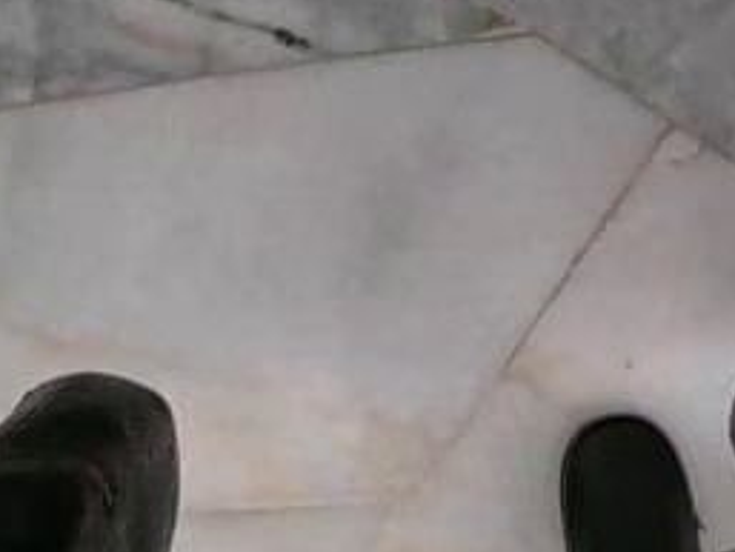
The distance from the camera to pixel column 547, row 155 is 0.662 meters.
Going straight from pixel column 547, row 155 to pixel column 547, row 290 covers 0.076 meters.
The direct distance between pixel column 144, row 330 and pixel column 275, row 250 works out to 0.092 meters.
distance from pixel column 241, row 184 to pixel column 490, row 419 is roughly 0.198 meters
